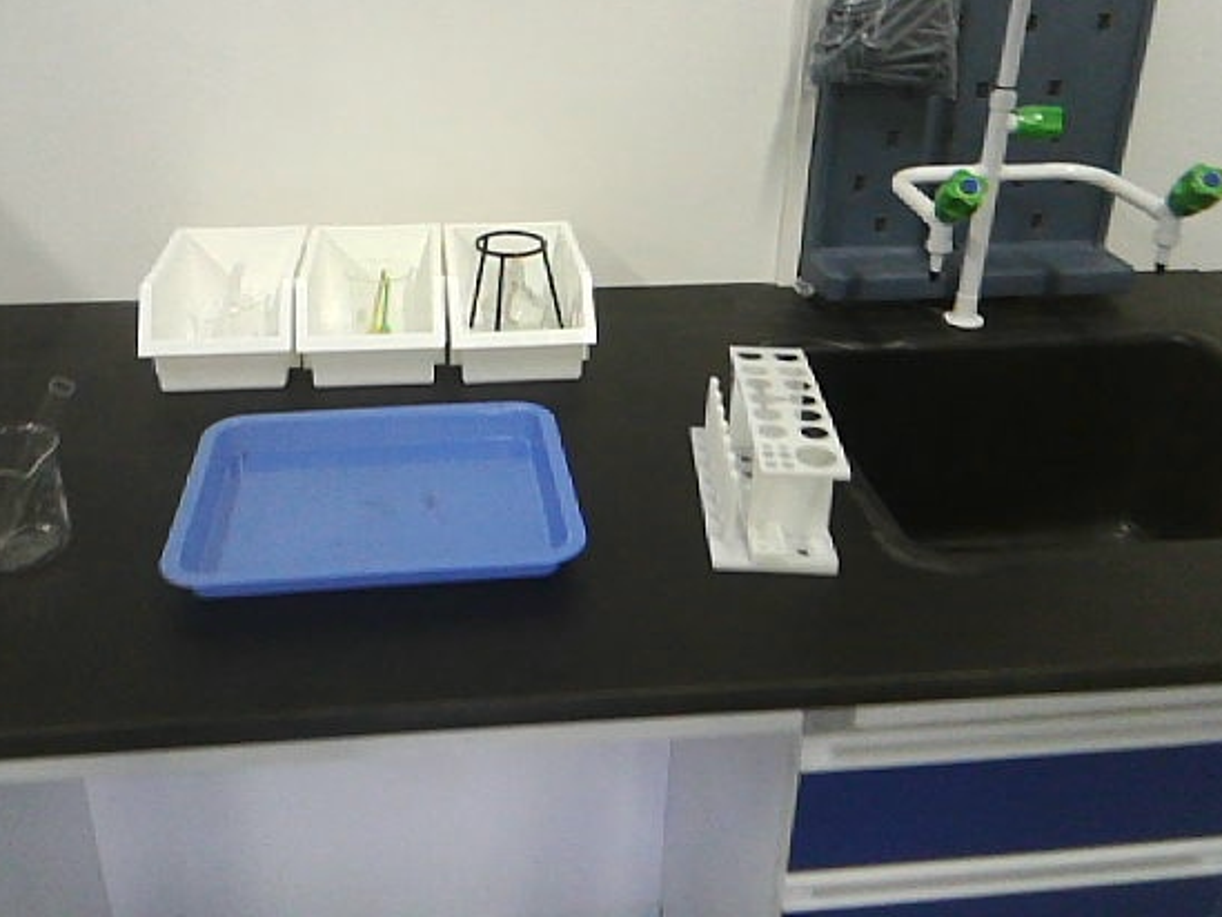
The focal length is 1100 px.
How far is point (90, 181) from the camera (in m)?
1.357
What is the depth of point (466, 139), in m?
1.360
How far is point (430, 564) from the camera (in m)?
0.866
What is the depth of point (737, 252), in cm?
144.0
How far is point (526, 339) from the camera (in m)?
1.173
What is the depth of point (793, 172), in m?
1.390
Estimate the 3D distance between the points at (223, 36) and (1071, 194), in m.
1.084
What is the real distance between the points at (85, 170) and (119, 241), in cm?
9.5
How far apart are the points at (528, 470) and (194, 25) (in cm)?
69.7
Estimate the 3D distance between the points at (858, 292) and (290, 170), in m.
0.719
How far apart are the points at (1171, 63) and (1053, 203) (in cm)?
21.0
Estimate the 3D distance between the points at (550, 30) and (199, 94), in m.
0.431
